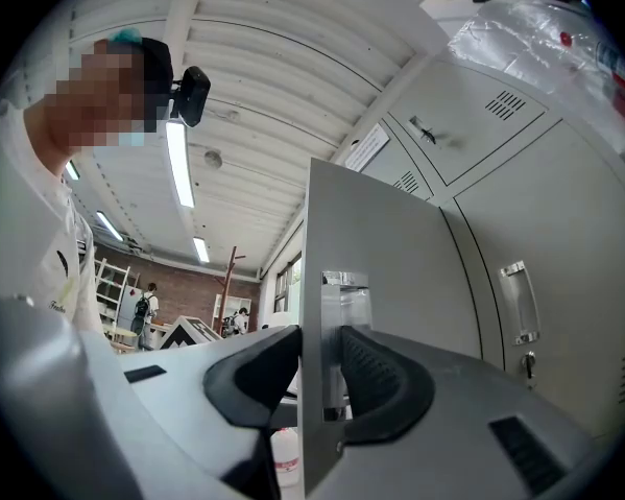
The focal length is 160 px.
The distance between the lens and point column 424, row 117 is 0.3 m.
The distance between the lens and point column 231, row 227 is 2.9 m.
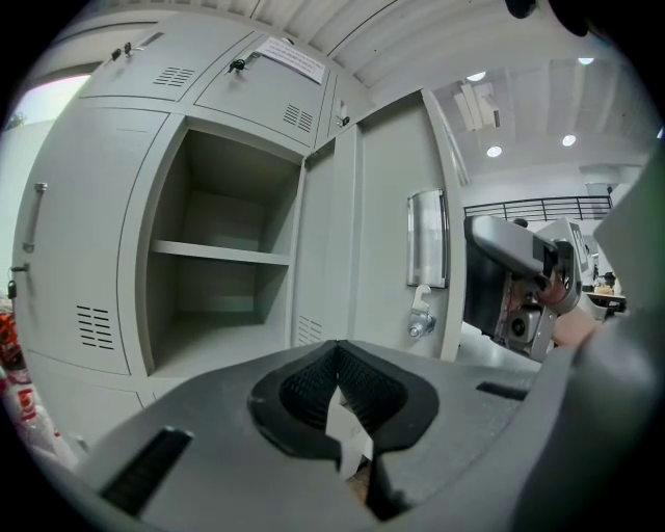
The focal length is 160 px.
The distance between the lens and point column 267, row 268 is 0.5 m.
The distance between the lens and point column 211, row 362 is 0.2 m.
